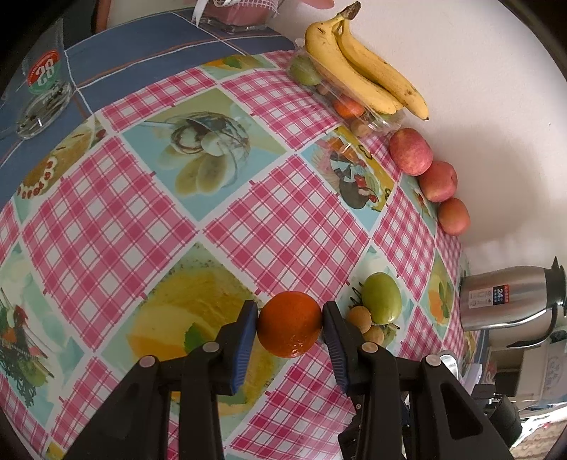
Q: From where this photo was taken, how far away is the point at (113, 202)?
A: 12.0cm, roughly.
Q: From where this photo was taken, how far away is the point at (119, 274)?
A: 11.6cm, roughly.
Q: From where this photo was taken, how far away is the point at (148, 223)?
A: 13.2cm, roughly.
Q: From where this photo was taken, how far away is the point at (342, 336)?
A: 8.3cm, roughly.
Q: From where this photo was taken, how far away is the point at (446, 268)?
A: 31.9cm, roughly.
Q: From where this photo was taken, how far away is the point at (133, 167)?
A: 13.1cm, roughly.
